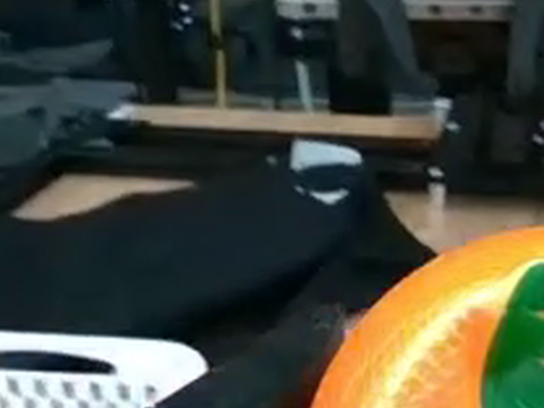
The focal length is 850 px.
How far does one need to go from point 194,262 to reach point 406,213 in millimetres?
178

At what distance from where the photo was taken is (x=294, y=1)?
43.2 cm

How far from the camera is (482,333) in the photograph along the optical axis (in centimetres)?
7.3

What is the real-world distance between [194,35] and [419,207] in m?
2.17

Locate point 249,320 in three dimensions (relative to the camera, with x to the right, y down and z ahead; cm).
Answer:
(-1.0, 6.6, 49.5)

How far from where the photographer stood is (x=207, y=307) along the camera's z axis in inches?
19.33

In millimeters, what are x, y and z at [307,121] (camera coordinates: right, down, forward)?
(36, -78, 813)

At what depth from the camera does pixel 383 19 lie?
39.0cm

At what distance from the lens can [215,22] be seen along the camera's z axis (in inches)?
105.21

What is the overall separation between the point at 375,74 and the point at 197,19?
2.35m

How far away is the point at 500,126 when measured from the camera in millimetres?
638

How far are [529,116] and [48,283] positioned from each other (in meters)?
0.36

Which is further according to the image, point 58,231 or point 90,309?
point 58,231

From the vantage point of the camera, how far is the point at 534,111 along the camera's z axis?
25.20 inches

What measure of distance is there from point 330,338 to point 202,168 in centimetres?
62.4

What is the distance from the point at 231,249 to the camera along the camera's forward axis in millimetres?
545

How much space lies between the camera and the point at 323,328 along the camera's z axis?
3.88 inches

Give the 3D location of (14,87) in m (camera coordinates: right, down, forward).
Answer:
(-0.940, -0.443, 3.511)
